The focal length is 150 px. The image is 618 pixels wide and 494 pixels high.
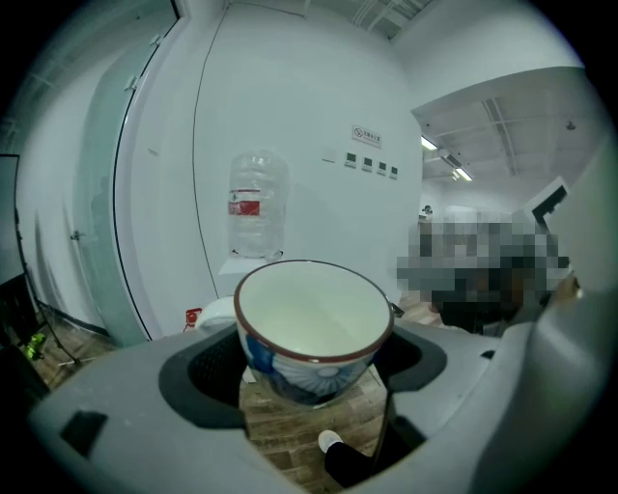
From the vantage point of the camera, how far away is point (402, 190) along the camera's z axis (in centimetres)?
103.3

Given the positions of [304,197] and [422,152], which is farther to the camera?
[422,152]

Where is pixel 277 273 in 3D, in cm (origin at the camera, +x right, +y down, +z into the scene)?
(-2.2, 1.8, 9.7)

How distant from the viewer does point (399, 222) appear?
110.1 cm

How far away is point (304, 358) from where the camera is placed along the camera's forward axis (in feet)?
0.179

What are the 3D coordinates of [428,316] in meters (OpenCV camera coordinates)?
(1.474, 0.868, 1.413)

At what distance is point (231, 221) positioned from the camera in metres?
0.540

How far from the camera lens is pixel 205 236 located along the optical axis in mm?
687

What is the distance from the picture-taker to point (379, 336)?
0.218ft

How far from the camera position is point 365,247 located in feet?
3.427

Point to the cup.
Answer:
(312, 322)

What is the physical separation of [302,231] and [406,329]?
812 mm

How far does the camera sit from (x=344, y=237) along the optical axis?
0.966 meters

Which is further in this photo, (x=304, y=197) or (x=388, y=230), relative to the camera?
(x=388, y=230)

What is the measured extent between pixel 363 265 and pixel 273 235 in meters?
0.765

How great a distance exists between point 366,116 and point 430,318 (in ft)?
7.199

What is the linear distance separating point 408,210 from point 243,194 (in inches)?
50.15

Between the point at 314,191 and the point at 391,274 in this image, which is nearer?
the point at 314,191
